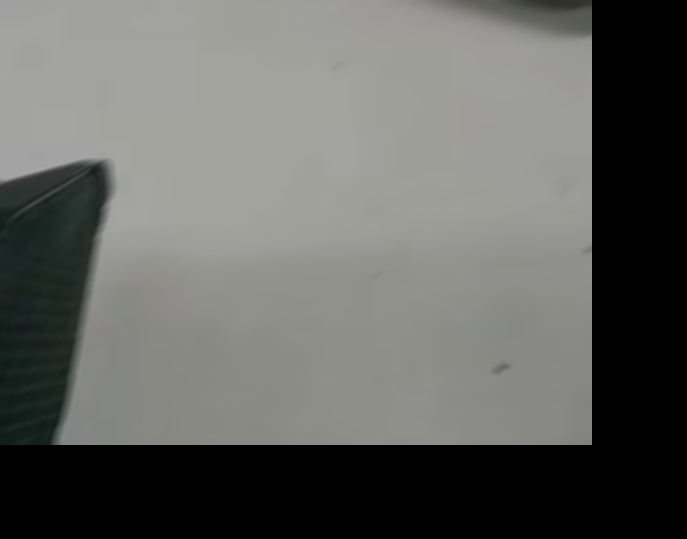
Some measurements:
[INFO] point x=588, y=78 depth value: 17.5 cm
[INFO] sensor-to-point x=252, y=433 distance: 12.7 cm
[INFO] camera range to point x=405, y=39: 19.2 cm
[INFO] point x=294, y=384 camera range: 13.3 cm
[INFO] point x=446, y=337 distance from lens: 13.5 cm
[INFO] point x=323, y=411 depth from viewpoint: 12.9 cm
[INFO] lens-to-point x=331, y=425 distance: 12.8 cm
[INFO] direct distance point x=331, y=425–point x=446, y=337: 2.4 cm
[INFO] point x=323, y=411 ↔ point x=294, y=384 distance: 0.7 cm
